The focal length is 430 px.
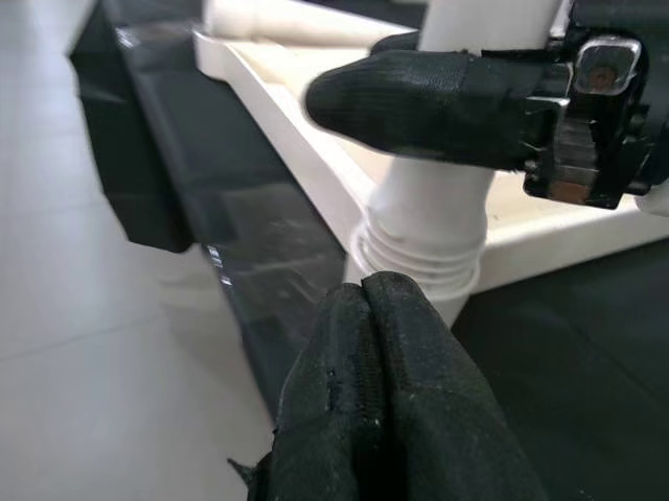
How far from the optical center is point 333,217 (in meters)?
0.253

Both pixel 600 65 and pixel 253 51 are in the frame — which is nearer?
pixel 600 65

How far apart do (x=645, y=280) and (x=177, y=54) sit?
1.431ft

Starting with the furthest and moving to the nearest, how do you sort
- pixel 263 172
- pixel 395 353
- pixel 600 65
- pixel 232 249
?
pixel 263 172
pixel 232 249
pixel 600 65
pixel 395 353

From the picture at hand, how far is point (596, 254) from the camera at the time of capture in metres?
0.271

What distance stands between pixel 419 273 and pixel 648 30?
0.090m

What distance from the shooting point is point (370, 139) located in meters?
0.107

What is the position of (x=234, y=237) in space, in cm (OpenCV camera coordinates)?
(-6.0, -0.9, 24.6)

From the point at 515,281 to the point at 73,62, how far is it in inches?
27.77

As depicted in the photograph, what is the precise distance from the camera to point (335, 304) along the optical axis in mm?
81

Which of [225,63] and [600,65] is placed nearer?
[600,65]

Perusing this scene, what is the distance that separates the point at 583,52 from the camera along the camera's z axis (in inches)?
3.55

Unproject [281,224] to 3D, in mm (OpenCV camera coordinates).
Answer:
(-35, -17, 262)

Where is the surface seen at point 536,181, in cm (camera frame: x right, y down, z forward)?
(4.8, -1.7, 10.2)

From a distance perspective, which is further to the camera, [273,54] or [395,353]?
[273,54]

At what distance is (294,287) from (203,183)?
0.104m

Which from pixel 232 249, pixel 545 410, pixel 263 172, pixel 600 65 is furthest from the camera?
pixel 263 172

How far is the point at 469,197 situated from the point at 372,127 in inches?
1.91

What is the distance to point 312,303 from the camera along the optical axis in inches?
8.60

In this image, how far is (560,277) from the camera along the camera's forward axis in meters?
0.260

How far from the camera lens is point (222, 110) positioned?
349mm

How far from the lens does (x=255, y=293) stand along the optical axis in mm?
217

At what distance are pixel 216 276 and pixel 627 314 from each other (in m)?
0.236
